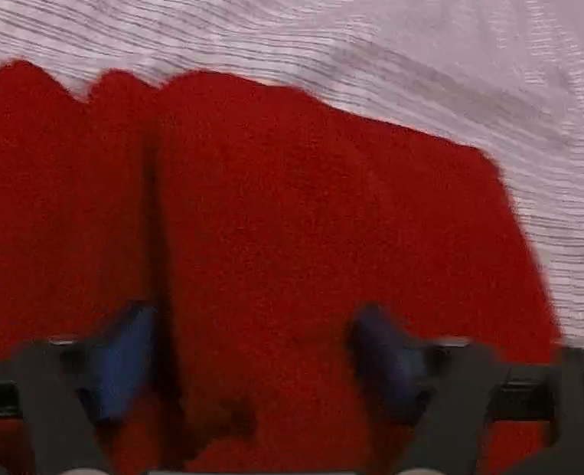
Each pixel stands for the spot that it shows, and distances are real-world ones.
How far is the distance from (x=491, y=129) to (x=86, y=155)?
0.950 ft

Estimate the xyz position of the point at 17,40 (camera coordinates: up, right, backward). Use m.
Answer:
(0.086, -0.121, -0.223)

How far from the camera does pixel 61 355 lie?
99 millimetres

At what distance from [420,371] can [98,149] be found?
12.3 centimetres

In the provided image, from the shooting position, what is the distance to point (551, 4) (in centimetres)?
63.4

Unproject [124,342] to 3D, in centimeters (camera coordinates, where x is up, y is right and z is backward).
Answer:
(-2.2, -3.5, -11.6)

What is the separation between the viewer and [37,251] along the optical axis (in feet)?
0.51

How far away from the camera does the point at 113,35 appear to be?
25.3 centimetres

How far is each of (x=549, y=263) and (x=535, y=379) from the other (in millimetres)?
270

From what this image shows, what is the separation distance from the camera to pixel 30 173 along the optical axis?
0.17m

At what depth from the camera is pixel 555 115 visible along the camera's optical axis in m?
0.44

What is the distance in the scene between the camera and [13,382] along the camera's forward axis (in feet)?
0.28

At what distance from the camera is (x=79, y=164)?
0.571ft

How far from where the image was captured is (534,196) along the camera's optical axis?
368 millimetres

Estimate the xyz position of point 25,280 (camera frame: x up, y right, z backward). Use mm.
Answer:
(-13, -75, -150)

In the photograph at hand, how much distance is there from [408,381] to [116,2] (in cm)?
24.3
